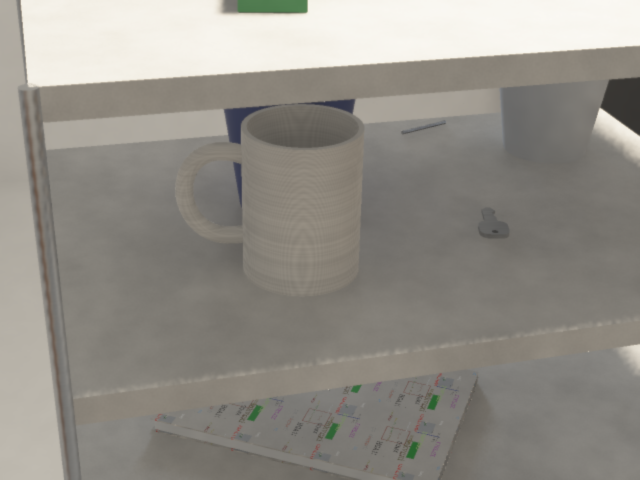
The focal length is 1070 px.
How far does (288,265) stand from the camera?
575 millimetres

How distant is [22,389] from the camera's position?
2881 mm

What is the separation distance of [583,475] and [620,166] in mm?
217

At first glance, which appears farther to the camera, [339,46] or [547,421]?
[547,421]

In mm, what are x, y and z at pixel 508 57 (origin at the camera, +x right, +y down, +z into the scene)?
(84, -81, 475)

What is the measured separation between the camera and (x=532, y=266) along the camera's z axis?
619mm

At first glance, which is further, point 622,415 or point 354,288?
point 622,415

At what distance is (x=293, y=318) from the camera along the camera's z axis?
56.3 cm

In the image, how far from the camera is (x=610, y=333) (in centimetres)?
56.7

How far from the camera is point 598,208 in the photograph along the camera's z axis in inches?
27.12

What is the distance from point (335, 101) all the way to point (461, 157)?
165 mm

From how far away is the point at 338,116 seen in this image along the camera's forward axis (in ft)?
1.950

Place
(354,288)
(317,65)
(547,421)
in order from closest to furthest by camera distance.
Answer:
(317,65), (354,288), (547,421)

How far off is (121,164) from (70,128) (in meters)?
3.392

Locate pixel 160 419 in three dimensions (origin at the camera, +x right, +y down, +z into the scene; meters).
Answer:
(-0.107, 0.121, 0.716)

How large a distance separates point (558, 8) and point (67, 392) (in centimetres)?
30.8

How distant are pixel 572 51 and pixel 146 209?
0.992ft

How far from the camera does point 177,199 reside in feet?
1.926

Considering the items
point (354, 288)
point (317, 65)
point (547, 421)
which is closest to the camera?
point (317, 65)

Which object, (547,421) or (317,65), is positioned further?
(547,421)

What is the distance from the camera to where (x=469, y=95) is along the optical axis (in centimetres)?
433.7

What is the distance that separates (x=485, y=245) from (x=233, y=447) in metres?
0.216

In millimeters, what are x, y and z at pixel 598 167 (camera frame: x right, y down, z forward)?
(195, -51, 747)
